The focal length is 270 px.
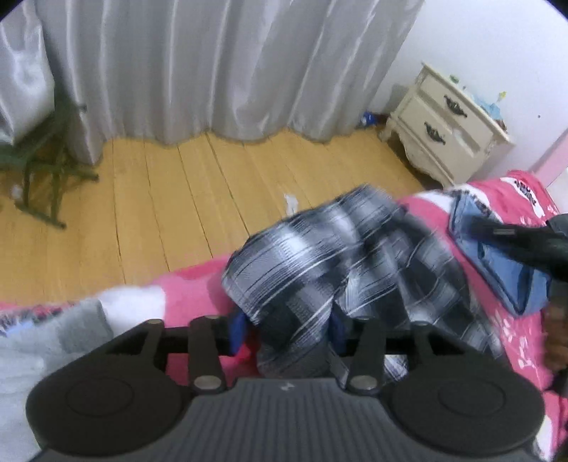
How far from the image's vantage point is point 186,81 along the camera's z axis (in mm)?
712

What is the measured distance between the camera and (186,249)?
711 mm

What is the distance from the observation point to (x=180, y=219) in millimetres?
752

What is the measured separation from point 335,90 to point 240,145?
1.529 feet

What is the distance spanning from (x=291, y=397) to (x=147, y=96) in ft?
3.185

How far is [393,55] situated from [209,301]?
4.313 ft

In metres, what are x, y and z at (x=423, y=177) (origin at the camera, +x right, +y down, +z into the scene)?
(0.739, -0.357, 1.264)

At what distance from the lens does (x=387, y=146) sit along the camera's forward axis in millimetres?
1348

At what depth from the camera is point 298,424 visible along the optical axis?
4.6cm

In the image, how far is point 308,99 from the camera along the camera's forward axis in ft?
3.337

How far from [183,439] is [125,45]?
91.1 cm

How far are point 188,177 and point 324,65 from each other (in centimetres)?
69.3

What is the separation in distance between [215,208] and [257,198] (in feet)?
0.499

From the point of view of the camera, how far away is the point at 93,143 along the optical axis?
66.9cm

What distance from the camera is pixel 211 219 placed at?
788 millimetres

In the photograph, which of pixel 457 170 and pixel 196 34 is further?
pixel 457 170

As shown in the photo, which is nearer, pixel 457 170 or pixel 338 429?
pixel 338 429

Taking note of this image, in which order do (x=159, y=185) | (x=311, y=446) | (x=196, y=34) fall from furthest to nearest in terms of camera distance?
(x=159, y=185)
(x=196, y=34)
(x=311, y=446)

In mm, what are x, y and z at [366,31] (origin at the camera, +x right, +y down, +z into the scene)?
(311, -829, 749)

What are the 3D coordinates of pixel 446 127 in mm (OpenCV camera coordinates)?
(754, -553, 995)

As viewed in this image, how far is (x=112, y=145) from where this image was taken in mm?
793

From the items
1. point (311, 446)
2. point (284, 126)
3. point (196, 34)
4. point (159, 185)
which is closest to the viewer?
point (311, 446)

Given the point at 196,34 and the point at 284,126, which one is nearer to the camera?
the point at 196,34
